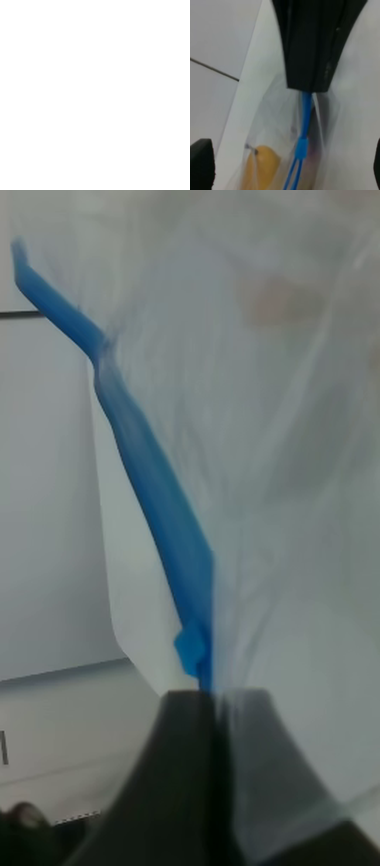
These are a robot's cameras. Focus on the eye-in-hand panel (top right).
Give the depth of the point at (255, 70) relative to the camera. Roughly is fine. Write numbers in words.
Five hundred twenty-nine millimetres.

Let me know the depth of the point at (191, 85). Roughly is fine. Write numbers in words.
Four hundred seventy-nine millimetres.

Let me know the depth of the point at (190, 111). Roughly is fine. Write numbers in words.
Four hundred seventy-five millimetres.

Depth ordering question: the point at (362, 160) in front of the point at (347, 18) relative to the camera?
No.

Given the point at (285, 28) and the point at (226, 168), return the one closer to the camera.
The point at (285, 28).

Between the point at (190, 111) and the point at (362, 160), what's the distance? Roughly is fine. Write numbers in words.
Three hundred thirty millimetres.

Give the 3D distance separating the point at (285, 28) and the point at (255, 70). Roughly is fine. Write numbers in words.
Three hundred seventy-eight millimetres.

